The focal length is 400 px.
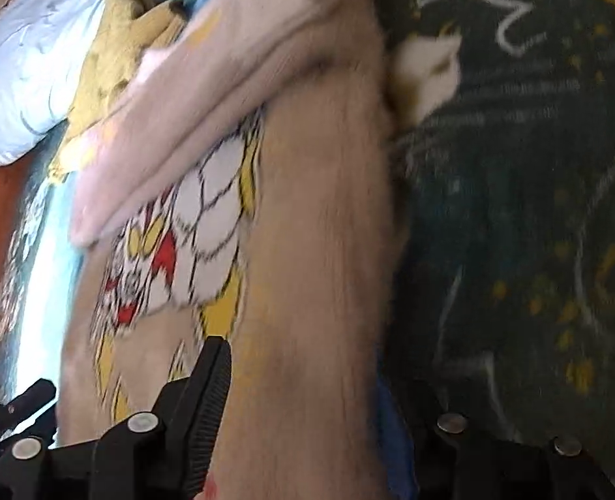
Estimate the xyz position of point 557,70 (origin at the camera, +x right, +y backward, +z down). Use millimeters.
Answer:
(88, -110, -62)

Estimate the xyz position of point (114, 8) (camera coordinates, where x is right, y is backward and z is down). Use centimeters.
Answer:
(-29.9, -49.4, -37.8)

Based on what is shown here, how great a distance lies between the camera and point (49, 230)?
605 millimetres

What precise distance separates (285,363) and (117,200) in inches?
8.32

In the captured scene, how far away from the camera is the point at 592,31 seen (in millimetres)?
101

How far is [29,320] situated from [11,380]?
0.162m

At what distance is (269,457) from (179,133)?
174 millimetres

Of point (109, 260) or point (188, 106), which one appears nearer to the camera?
point (188, 106)

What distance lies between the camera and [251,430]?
0.122 metres

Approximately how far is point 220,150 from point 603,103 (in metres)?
0.183

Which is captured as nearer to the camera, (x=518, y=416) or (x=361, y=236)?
(x=518, y=416)

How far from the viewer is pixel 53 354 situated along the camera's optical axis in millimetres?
400

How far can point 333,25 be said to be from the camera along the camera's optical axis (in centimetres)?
15.7

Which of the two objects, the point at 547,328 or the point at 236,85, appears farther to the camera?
the point at 236,85

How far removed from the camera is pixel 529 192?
11.1cm

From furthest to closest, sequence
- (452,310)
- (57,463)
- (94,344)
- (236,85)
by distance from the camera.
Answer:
(94,344) → (236,85) → (452,310) → (57,463)

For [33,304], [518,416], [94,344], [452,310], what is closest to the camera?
[518,416]

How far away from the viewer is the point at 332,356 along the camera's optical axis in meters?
0.118

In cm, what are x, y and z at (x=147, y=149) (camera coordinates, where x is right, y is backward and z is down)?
(-9.9, -23.1, -6.2)

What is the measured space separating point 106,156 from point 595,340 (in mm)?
316

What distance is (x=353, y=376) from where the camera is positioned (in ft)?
0.370

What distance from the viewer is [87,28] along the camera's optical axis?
664 millimetres
